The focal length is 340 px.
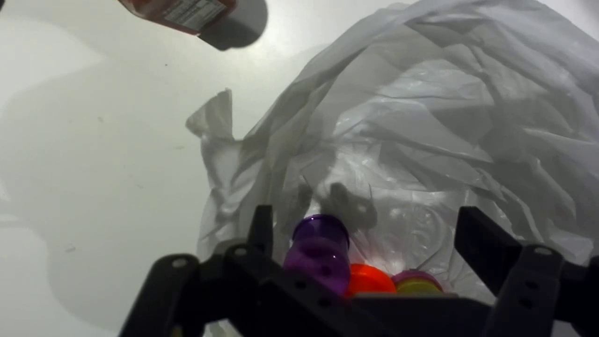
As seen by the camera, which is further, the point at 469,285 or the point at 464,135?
the point at 469,285

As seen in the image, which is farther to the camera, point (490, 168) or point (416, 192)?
point (416, 192)

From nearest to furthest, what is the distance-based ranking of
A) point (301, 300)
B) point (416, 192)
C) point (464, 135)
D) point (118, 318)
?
point (301, 300), point (464, 135), point (416, 192), point (118, 318)

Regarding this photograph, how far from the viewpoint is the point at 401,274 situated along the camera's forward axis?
27.5cm

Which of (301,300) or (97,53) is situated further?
(97,53)

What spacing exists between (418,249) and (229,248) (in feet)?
0.65

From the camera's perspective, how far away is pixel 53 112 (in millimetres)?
282

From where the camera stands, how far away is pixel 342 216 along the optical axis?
0.885 ft

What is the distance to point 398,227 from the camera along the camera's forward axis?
268mm

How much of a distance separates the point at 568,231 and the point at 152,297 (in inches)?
10.03

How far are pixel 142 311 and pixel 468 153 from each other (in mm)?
210

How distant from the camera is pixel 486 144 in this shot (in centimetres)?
22.3

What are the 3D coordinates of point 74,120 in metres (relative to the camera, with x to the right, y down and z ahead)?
(-0.185, -0.041, 0.281)

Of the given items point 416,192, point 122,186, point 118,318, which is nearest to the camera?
point 416,192

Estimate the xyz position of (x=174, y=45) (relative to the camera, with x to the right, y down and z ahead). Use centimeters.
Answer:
(-9.4, -9.4, 25.6)

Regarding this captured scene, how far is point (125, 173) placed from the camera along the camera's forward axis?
28.7 cm

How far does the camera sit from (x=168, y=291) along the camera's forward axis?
9.4cm

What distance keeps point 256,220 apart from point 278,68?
0.15 meters

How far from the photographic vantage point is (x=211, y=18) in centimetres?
23.0

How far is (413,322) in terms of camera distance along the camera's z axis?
0.283 ft

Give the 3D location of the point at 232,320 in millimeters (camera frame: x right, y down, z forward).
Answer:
(-23, 50, 116)

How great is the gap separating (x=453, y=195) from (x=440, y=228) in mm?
29

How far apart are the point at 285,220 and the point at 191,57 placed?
14.3 centimetres
